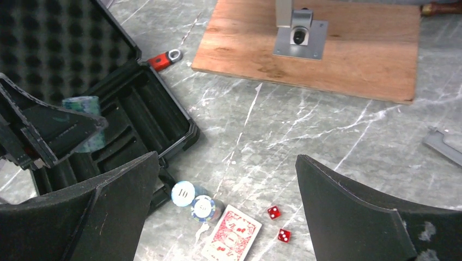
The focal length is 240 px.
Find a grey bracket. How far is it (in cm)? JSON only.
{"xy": [302, 31], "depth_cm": 44.9}
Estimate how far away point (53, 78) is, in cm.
47.8
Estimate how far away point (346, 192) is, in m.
0.084
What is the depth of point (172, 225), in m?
0.428
